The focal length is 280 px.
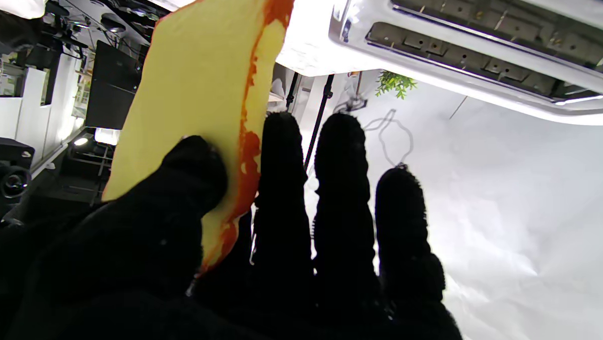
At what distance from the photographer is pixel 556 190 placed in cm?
58.9

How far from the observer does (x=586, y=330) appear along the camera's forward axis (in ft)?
1.65

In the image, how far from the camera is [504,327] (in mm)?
598

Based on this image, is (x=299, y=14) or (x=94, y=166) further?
(x=94, y=166)

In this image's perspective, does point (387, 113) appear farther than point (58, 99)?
No

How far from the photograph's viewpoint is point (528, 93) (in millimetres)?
187

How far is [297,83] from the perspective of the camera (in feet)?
4.33

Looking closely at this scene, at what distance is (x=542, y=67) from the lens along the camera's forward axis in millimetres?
145

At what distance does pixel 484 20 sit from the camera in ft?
0.42

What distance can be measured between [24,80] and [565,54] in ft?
19.22

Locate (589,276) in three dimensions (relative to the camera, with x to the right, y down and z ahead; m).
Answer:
(0.548, 0.203, 0.535)

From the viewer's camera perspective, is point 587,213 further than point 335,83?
No

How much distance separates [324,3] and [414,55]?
0.35m

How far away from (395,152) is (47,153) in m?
6.07

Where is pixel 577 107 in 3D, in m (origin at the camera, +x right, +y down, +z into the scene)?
(0.171, -0.039, 0.179)

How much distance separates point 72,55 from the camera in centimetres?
463.9

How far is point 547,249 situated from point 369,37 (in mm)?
682

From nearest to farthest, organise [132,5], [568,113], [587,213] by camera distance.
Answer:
[568,113], [587,213], [132,5]

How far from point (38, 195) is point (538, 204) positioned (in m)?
6.78

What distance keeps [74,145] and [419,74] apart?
6.71m

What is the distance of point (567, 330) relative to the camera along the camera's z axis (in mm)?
522

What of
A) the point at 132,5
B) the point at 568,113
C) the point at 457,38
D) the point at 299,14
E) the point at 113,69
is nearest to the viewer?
the point at 457,38

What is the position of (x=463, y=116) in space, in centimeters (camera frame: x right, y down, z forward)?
(40.2, -13.3, 71.2)
